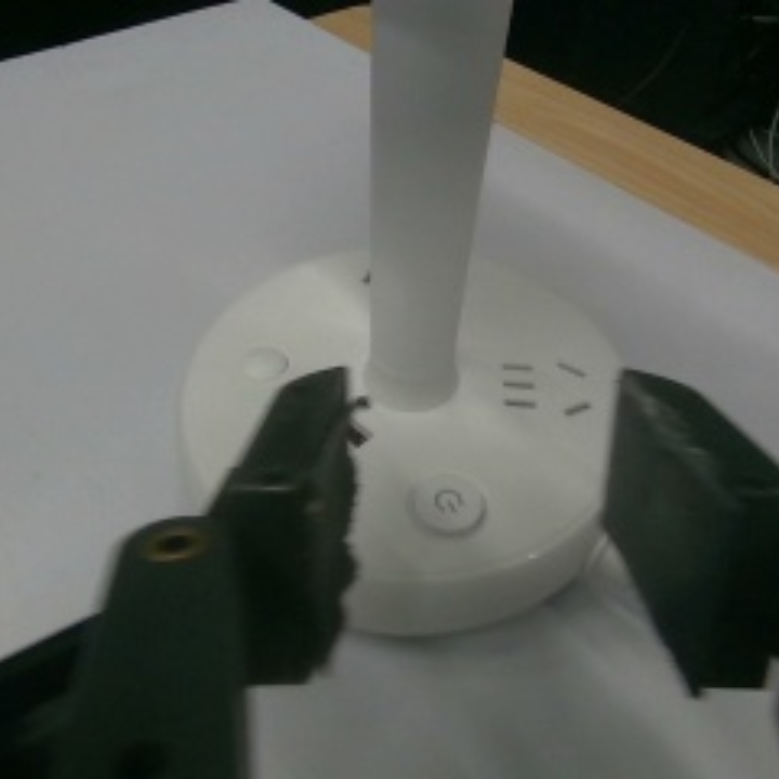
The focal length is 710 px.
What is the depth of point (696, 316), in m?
0.248
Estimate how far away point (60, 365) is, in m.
0.218
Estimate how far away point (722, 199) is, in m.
0.337
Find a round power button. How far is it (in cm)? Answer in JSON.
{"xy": [449, 501], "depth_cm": 15.5}
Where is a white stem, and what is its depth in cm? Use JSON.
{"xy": [433, 196], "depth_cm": 13.2}
